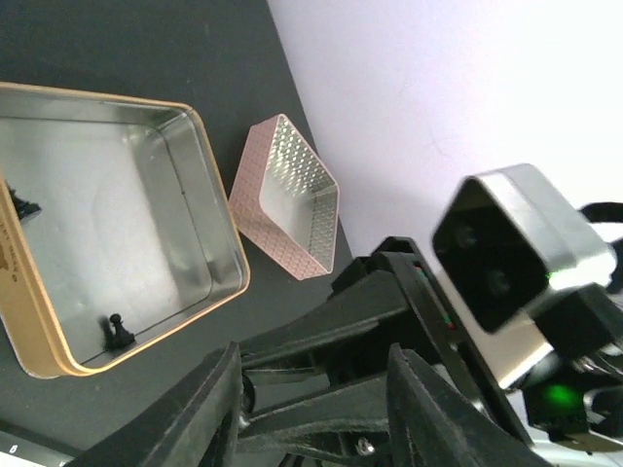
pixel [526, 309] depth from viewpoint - 11.1 cm
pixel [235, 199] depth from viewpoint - 45.0 cm
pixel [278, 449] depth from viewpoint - 12.6 cm
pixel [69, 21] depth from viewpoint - 32.8 cm
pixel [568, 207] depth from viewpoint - 11.0 cm
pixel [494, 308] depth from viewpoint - 12.2 cm
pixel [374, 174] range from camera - 73.1 cm
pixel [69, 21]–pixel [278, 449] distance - 38.4 cm
